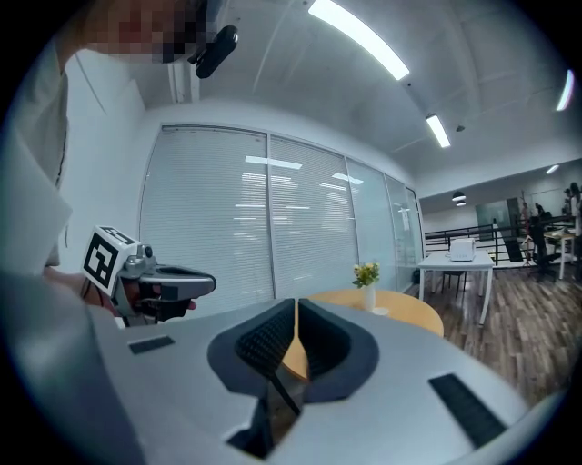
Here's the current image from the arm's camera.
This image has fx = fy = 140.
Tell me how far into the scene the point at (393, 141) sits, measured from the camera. 101.6 inches
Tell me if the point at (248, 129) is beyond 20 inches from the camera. Yes
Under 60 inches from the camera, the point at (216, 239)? Yes
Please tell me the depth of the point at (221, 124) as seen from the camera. 41.6 inches
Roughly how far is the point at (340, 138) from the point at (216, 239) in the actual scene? 83.6 inches
